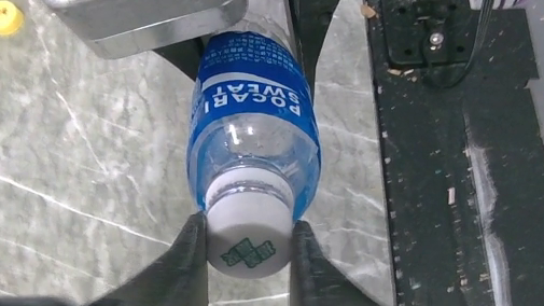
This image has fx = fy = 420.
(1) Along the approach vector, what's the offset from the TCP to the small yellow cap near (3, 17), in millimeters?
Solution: Roughly 270 mm.
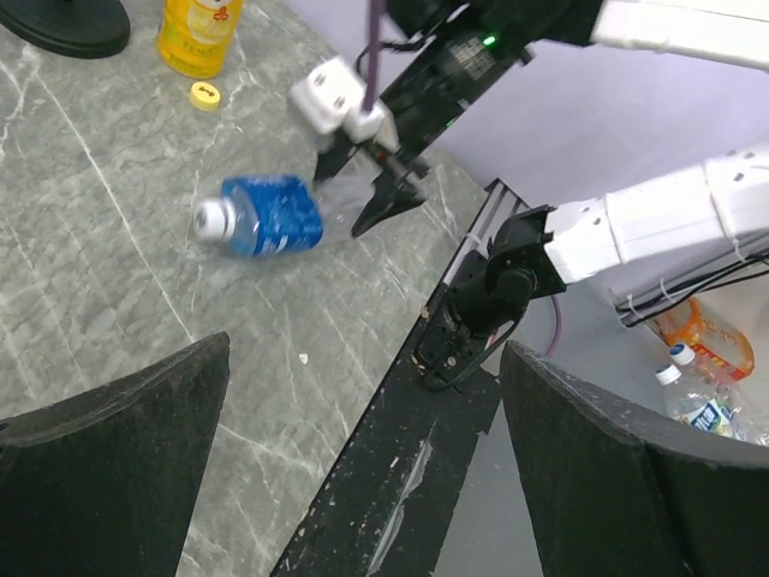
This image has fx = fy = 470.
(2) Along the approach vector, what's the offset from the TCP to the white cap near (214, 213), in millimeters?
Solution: Roughly 210 mm.
